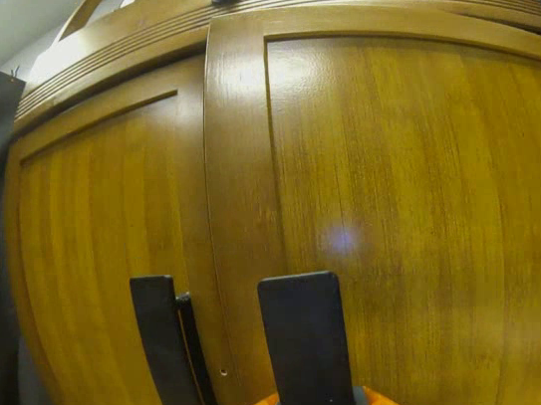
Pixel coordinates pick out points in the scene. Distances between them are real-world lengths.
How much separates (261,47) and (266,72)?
25 millimetres

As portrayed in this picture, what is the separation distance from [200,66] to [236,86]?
2.33 inches

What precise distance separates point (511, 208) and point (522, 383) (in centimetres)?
15.6

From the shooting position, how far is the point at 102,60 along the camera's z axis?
0.255 metres

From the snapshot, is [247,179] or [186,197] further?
[186,197]

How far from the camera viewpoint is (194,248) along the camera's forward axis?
0.210m

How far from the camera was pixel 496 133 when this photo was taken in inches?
6.76

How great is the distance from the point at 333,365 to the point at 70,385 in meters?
0.312

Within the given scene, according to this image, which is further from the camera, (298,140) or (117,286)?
(117,286)

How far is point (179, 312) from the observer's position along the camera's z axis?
19.6 centimetres

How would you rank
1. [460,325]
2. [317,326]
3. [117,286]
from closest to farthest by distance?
[317,326] < [460,325] < [117,286]

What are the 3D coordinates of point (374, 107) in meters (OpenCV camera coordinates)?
(0.062, -0.070, 0.187)

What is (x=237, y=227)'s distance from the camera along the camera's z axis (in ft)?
0.584

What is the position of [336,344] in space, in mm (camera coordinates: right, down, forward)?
(26, 65, 115)

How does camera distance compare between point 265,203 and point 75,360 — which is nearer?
point 265,203

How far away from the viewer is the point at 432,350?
0.535 feet

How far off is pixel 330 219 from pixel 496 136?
0.435 ft

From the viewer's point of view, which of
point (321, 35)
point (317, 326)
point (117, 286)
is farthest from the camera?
point (117, 286)

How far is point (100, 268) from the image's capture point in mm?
231

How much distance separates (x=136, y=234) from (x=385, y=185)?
178 millimetres

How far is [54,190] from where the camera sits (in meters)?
0.251

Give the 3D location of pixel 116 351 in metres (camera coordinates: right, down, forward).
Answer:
(-0.140, 0.136, 0.223)

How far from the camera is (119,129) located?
23.8cm
